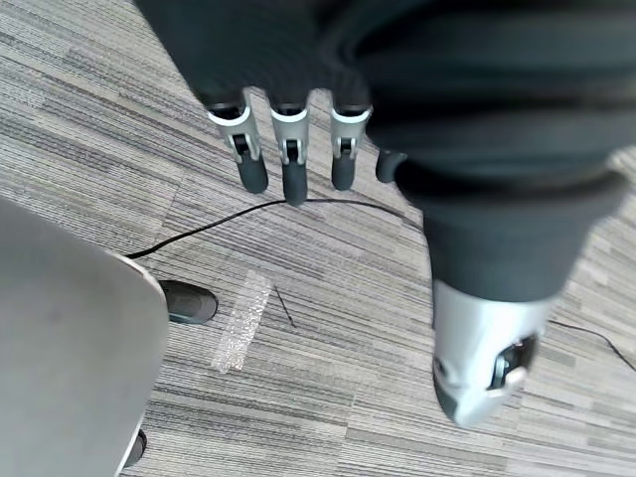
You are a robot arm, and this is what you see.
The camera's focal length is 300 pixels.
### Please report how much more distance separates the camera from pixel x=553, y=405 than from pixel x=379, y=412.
Roughly 6.8 in.

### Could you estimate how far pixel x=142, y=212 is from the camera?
It's 21.2 in away.

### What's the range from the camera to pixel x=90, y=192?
Maybe 20.3 in.

